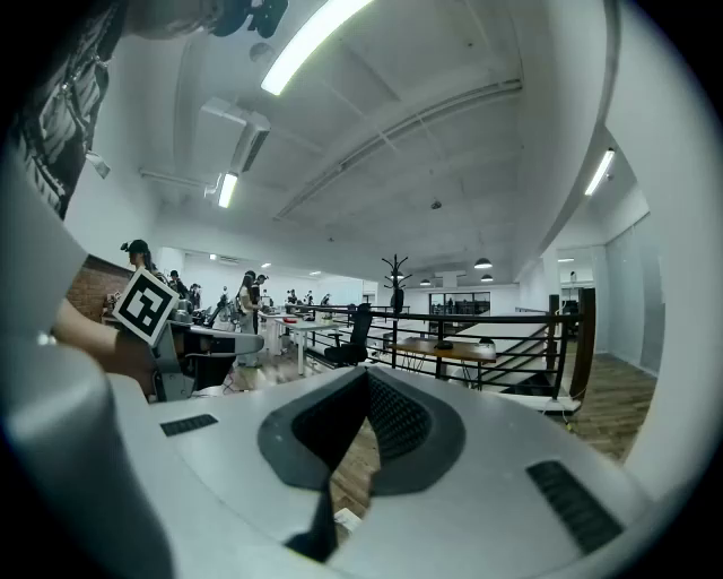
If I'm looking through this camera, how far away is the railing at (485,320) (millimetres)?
~1660 mm.

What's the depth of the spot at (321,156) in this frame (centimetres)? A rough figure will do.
~240 cm.

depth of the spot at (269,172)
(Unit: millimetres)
~2607 mm.

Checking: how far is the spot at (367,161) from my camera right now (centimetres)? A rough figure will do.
~265 cm.

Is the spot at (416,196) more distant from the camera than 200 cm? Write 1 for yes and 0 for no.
1

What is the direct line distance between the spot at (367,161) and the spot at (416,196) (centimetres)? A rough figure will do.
~143 cm.

